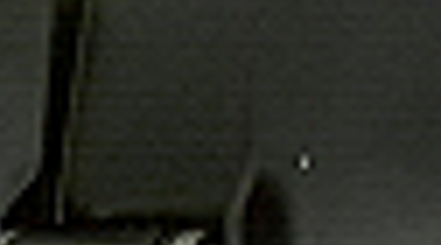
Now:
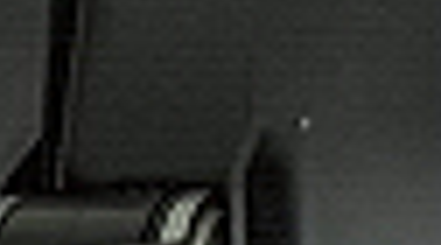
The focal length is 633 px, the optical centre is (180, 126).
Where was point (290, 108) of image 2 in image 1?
[288, 149]
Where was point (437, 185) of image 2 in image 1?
[433, 227]
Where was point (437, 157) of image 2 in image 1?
[433, 199]
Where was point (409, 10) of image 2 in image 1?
[405, 54]
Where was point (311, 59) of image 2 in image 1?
[309, 100]
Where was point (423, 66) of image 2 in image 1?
[419, 109]
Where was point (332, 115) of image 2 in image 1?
[330, 156]
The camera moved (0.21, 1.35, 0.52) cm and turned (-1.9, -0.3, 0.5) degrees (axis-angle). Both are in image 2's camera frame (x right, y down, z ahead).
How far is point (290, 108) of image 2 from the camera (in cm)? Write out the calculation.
Match in image 1: (288, 149)
Lens distortion: small
With the camera's turn undone = (288, 149) rotated by (1.9, 0.3, -0.5) degrees = (291, 127)
Parallax in y = 127 - 108 = 19 px
Pixels from centre = 127 - 126 = 1 px
Depth = (focal length · move down - pixels from centre · move ahead) / parallax = (633 · 1.35 - 1 · 0.52) / 19 = (854.55 - 0.52) / 19 = 854.03 / 19 = 44.9 cm
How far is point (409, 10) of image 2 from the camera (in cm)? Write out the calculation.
Match in image 1: (405, 54)
Lens distortion: small
With the camera's turn undone = (405, 54) rotated by (1.9, 0.3, -0.5) degrees = (409, 31)
Parallax in y = 31 - 10 = 21 px
Pixels from centre = 31 - 126 = -95 px
Depth = (focal length · move down - pixels from centre · move ahead) / parallax = (633 · 1.35 - (-95) · 0.52) / 21 = (854.55 - (-49.4)) / 21 = 903.95 / 21 = 43.0 cm
